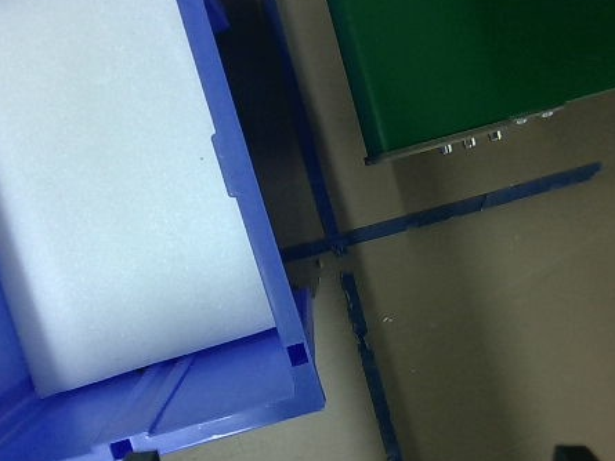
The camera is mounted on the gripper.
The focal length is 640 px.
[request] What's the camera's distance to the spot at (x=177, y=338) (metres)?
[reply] about 0.406 m
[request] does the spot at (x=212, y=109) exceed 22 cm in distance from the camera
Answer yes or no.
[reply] yes
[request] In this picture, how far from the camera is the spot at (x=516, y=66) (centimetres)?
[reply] about 35.0 cm
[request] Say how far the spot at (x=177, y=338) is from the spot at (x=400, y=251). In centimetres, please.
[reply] about 15.8 cm
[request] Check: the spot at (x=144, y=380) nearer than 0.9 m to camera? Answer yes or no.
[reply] yes
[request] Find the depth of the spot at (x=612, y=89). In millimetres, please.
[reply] about 350 mm
